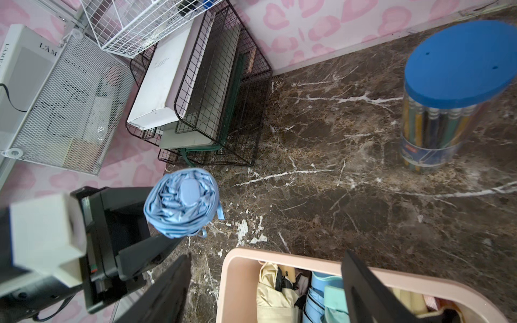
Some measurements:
**Question:** Which way is the held umbrella near (182, 202) from the gripper, left or right?
**Answer:** Left, as far as I can tell.

**Question:** How far away along the pointing direction is the held umbrella near (182, 202) from the gripper fingertips?
**Answer:** 5.4 centimetres along the approach axis.

